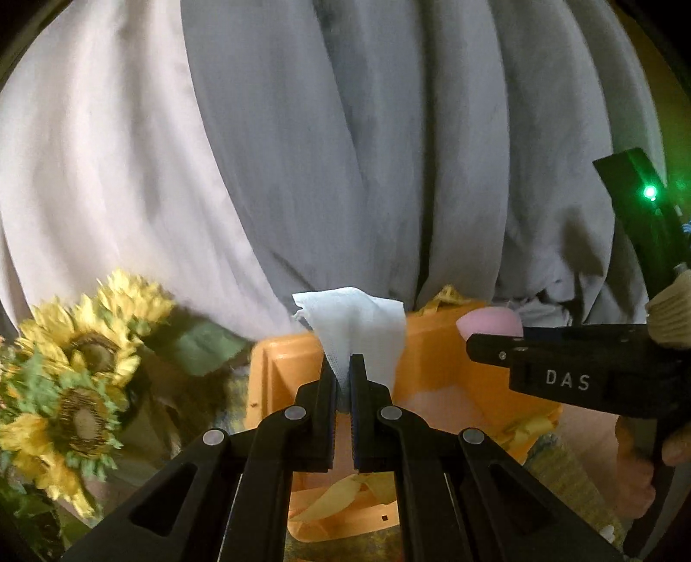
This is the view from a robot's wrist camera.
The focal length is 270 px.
Say which is nearer to the lens: the yellow ribbon at (x=341, y=497) or the orange plastic bin at (x=276, y=380).
A. the yellow ribbon
B. the orange plastic bin

A

In terms of depth, which comes first from the camera: point (x=192, y=214) or the sponge at (x=490, y=322)?
A. point (x=192, y=214)
B. the sponge at (x=490, y=322)

B

Tell me which of the folded white cloth at (x=356, y=328) and point (x=443, y=221) is more distant from the lens.
A. point (x=443, y=221)
B. the folded white cloth at (x=356, y=328)

A

What distance is point (x=374, y=265) from the camera at?
A. 11.6 inches
B. 35.9 inches
C. 20.4 inches

A

Point (x=313, y=150) is how far from the camera?
A. 11.6 inches
B. 8.3 inches

B

